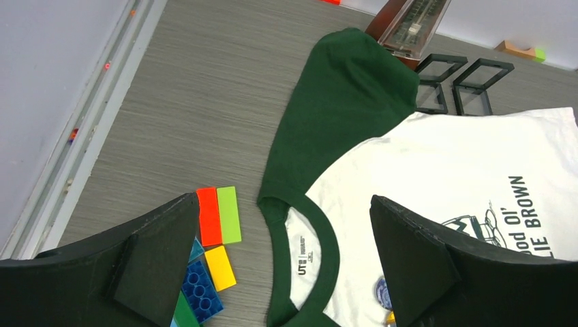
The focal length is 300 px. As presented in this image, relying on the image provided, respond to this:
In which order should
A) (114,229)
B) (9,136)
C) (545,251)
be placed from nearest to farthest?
(114,229) < (9,136) < (545,251)

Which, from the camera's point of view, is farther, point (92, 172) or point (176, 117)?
point (176, 117)

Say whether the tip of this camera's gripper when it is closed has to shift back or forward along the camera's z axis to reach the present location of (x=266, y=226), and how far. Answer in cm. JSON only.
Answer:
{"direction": "forward", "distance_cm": 25.4}

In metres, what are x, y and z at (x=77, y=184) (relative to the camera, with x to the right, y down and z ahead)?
(-0.276, 0.026, 0.380)

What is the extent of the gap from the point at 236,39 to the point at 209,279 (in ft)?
1.29

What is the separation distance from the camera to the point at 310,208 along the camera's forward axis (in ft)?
1.37

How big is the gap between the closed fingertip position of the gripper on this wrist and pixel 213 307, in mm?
256

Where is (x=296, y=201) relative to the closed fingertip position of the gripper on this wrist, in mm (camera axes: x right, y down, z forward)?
(13, 35, 269)

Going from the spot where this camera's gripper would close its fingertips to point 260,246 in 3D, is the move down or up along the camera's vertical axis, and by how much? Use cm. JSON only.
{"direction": "down", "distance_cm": 9.1}

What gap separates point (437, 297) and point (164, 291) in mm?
93

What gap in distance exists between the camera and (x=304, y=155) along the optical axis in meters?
0.45

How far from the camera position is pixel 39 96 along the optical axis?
38.4cm

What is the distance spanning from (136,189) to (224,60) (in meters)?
0.25

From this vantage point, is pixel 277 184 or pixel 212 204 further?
pixel 277 184

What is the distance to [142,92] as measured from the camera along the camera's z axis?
44.4 cm

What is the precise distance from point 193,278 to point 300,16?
0.49 m

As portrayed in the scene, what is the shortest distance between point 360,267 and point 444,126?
11.73 inches

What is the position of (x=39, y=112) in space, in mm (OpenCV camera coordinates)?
(-333, -69, 389)

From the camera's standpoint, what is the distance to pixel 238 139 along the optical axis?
17.48 inches

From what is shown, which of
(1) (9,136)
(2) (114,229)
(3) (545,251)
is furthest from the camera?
(3) (545,251)

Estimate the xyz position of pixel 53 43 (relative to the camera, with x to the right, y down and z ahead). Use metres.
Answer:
(-0.314, -0.161, 0.388)

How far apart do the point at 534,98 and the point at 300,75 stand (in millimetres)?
495

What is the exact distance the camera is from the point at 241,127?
17.80 inches

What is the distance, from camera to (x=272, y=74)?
1.641 feet

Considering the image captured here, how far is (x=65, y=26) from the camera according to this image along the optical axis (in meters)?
0.40

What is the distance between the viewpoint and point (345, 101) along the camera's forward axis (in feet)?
1.62

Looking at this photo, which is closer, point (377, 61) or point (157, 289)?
point (157, 289)
